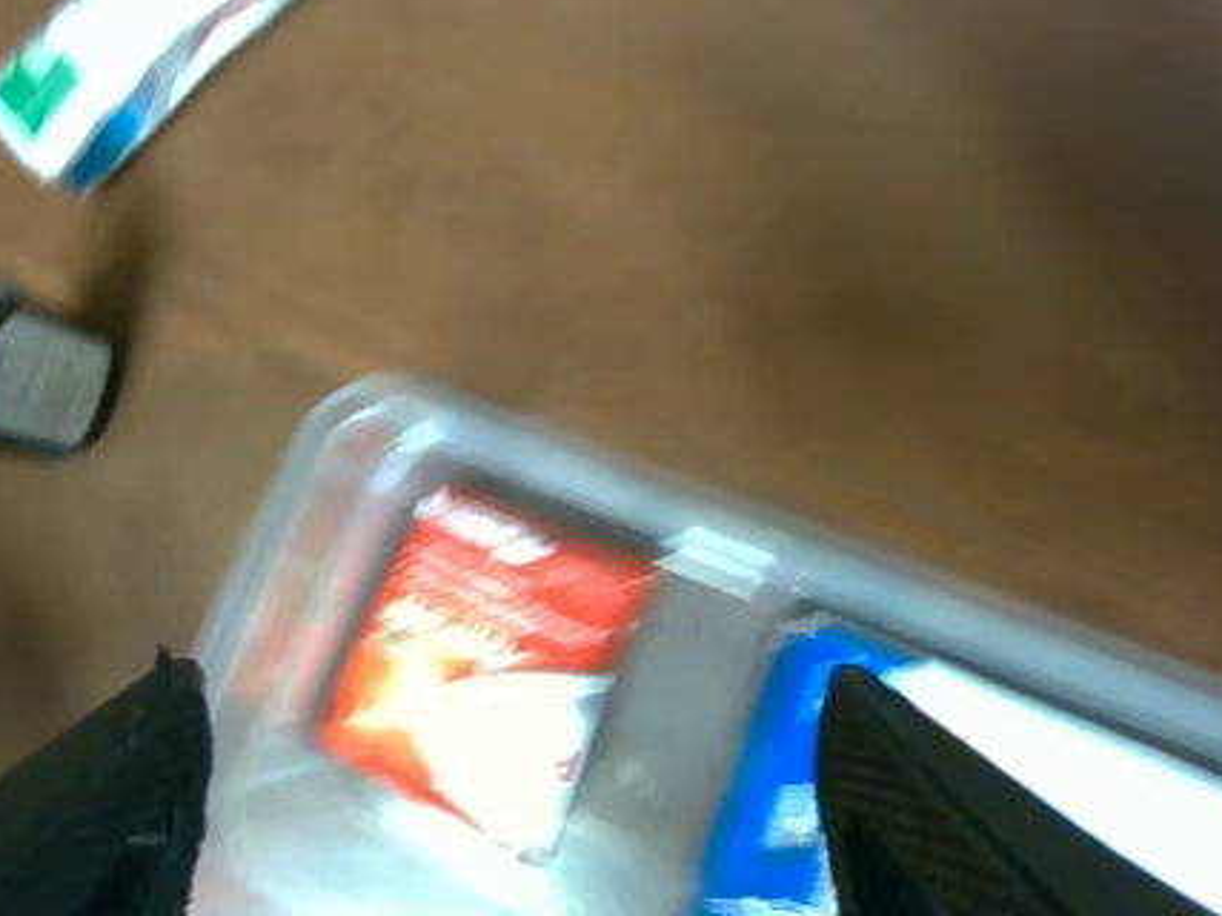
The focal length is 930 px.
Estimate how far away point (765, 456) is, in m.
0.294
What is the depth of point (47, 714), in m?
0.319
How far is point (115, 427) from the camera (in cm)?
33.7
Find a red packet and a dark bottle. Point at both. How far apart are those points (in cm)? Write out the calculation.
Red packet: pixel (479, 671), depth ≈ 26.0 cm
Dark bottle: pixel (1, 373), depth ≈ 28.2 cm
Offset across the image ≈ 16.9 cm
Depth offset = 28.2 − 26.0 = 2.2 cm
Distance = √(offset across the image² + depth offset²) = √(16.9² + 2.2²) = 17.0 cm
